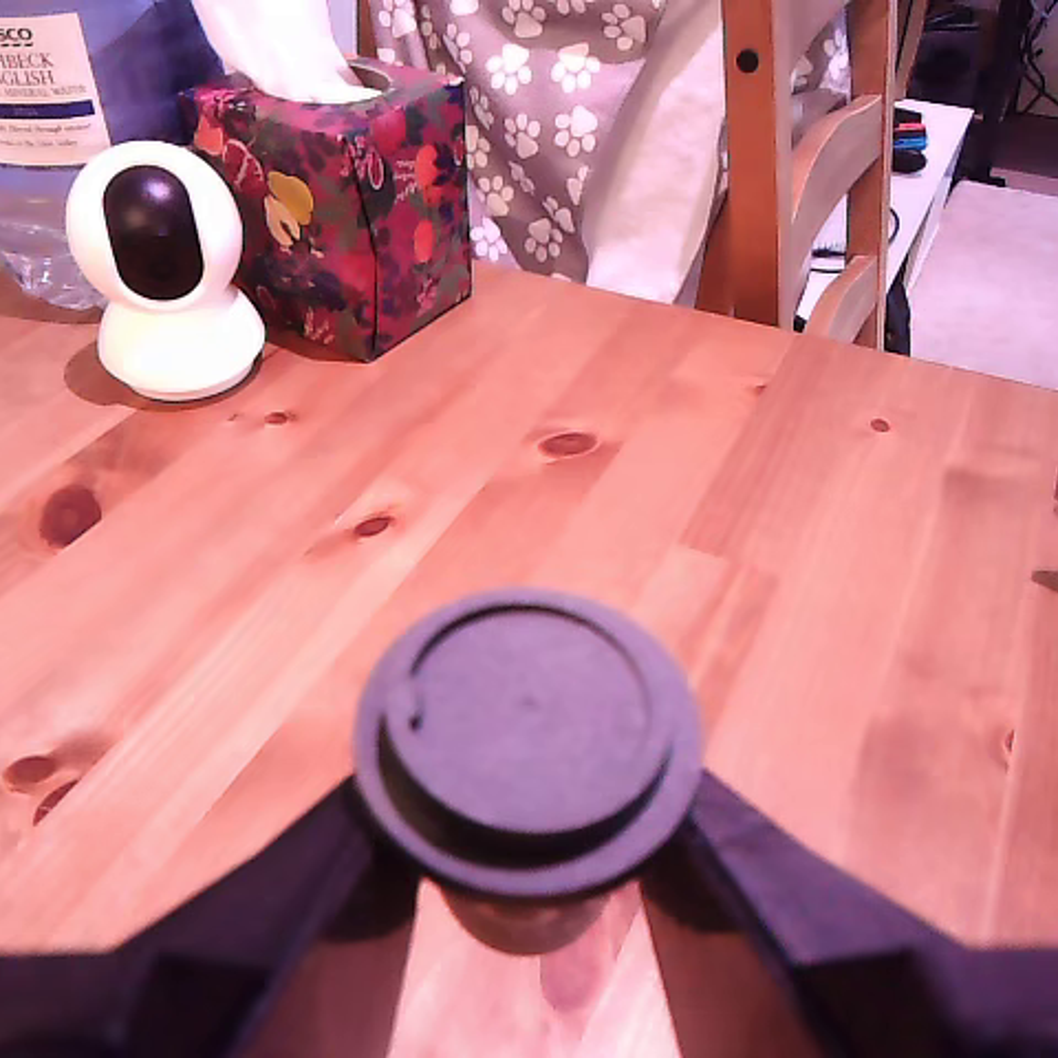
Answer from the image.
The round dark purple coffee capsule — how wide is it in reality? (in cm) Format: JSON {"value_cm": 3.3}
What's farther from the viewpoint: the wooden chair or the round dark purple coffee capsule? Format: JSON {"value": "wooden chair"}
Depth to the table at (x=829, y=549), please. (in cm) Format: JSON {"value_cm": 42.1}
